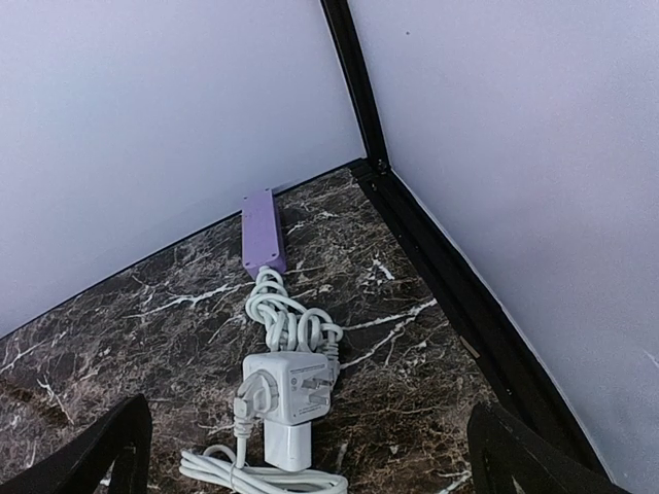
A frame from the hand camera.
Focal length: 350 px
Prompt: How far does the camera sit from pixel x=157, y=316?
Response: About 46.9 centimetres

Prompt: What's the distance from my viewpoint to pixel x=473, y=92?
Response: About 25.7 centimetres

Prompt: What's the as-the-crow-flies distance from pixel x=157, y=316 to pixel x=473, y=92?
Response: About 48.1 centimetres

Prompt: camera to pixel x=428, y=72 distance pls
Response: About 31.1 centimetres

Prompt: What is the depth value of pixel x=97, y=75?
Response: About 39.0 centimetres

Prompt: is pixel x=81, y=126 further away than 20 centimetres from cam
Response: Yes

